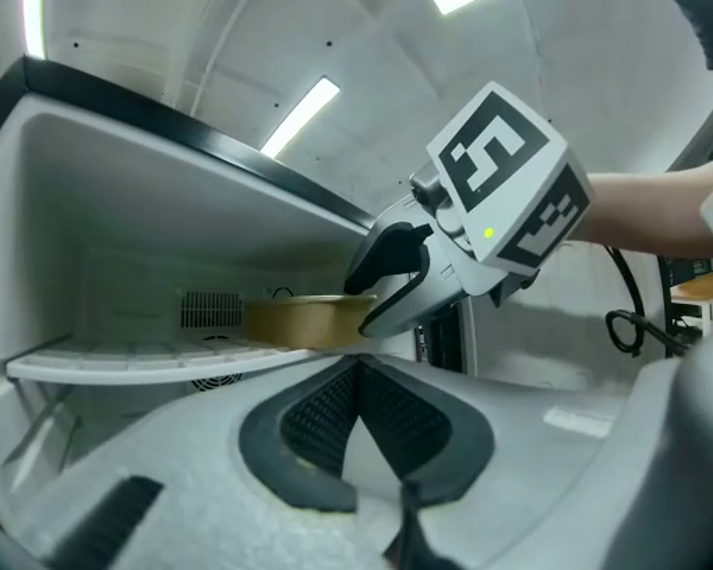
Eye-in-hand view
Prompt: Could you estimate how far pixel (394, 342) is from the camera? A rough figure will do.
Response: The depth is 0.30 meters.

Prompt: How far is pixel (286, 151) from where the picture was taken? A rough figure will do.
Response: It's roughly 2.90 meters from the lens.

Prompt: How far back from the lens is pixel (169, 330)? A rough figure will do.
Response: Maybe 0.21 meters.

